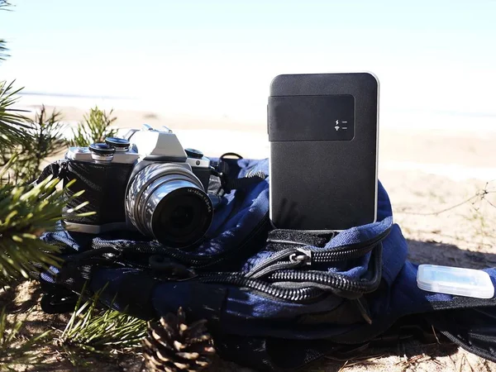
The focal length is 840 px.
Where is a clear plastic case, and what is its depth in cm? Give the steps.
Position in the image: (455, 281)
Edges: (417, 274), (493, 287)
Apparent span = sqrt((493 - 417)**2 + (287 - 274)**2) = 77 px
Actual span ~ 5.9 cm
Distance = focal length * actual span / apparent span = 840 * 5.9 / 77 = 64.4 cm
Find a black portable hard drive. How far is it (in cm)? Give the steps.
Position in the image: (323, 150)
Edges: (320, 230), (325, 74)
Apparent span = sqrt((325 - 320)**2 + (230 - 74)**2) = 156 px
Actual span ~ 12.6 cm
Distance = focal length * actual span / apparent span = 840 * 12.6 / 156 = 67.8 cm
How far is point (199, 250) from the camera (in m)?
0.653
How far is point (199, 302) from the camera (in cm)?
59.7
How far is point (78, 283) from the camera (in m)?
0.631
